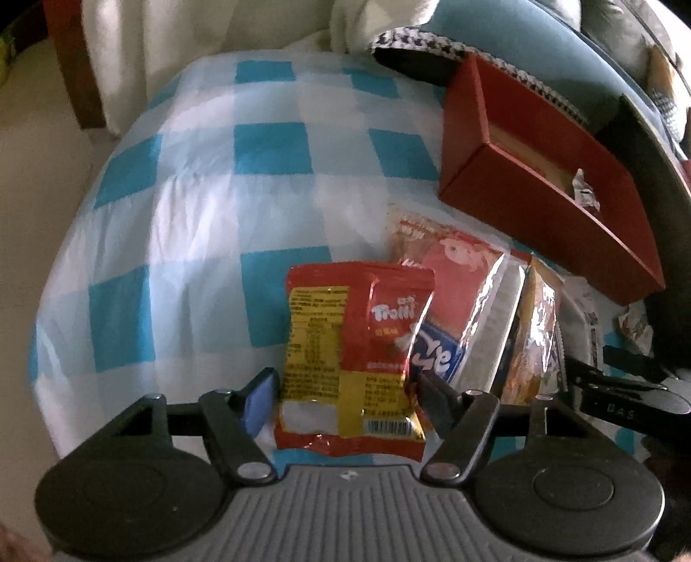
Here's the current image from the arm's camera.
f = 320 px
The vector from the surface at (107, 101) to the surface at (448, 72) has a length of 40.5 cm.
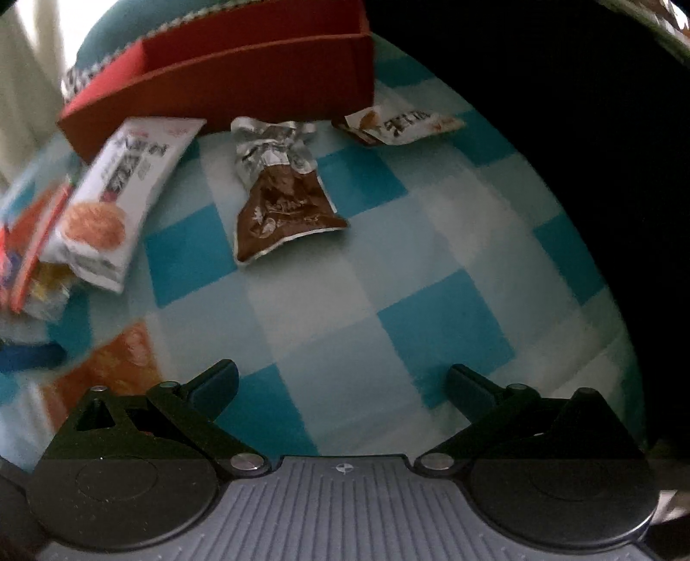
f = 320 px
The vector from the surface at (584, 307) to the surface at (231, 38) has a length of 44.4 cm.
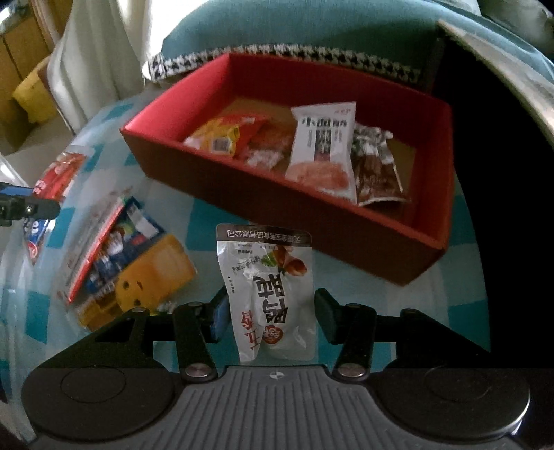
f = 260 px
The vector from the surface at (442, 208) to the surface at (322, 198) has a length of 8.5 cm.
